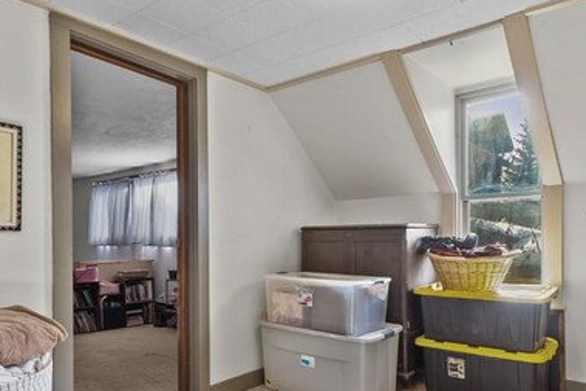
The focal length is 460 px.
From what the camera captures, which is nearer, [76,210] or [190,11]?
[190,11]

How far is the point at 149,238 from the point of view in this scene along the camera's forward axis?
670 cm

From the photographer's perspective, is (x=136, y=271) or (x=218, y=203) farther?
(x=136, y=271)

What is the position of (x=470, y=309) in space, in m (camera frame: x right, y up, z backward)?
(1.14, -0.74, -2.92)

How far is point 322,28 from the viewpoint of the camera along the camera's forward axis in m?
2.68

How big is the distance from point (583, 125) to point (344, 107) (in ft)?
5.01

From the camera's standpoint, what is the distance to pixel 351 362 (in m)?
2.75

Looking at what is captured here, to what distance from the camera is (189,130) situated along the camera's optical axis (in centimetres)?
306

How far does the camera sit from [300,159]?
3923 mm

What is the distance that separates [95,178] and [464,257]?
6674 millimetres

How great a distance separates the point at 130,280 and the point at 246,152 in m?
3.65

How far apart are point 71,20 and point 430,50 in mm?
2076

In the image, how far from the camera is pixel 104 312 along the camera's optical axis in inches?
222

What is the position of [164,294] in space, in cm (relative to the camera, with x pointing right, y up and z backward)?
(-181, -140, -628)

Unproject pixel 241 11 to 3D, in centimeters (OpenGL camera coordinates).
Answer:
(-27, 93, -244)

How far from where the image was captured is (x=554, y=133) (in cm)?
296

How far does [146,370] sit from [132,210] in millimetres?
3725

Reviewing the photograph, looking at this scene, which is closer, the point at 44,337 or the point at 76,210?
the point at 44,337

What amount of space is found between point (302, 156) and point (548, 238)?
193 cm

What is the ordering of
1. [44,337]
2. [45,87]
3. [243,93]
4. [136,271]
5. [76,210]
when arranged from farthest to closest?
[76,210] > [136,271] > [243,93] > [45,87] > [44,337]

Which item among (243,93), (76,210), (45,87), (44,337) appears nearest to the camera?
(44,337)

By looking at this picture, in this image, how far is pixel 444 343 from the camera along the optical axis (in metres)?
3.00

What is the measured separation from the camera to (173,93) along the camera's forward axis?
12.8 feet
